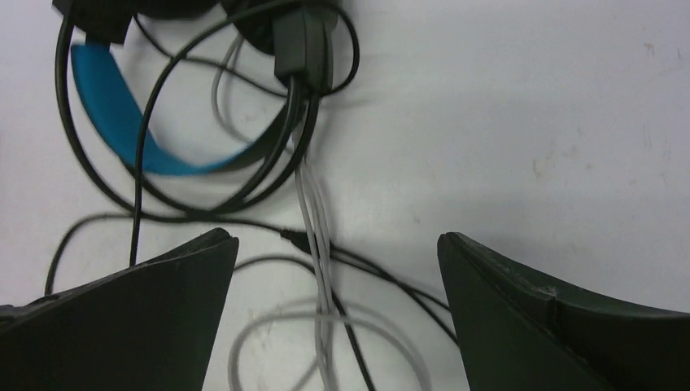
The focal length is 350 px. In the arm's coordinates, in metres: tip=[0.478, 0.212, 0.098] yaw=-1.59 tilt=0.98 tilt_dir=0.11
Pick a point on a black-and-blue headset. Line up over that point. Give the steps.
Black-and-blue headset: at (114, 114)
Spot straight below the gripper: (362, 235)
Error right in the picture ≈ -0.161 m
Error up in the picture ≈ 0.079 m
Picture right, in the arm's axes = (cos(yaw), sin(yaw)) = (cos(-1.59), sin(-1.59)) = (-0.019, -1.000)
Picture up, in the arm's axes = (-sin(yaw), cos(yaw)) = (1.000, -0.019)
Move = error right · picture right + error up · picture up = -0.161 · (-0.019, -1.000) + 0.079 · (1.000, -0.019) = (0.082, 0.159) m
New position = tip + move = (0.478, 0.212) + (0.082, 0.159) = (0.560, 0.371) m
Length of the move = √(0.082² + 0.159²) = 0.179 m
Lined up to begin with (within 0.02 m)? 0.179 ≥ 0.02, so no
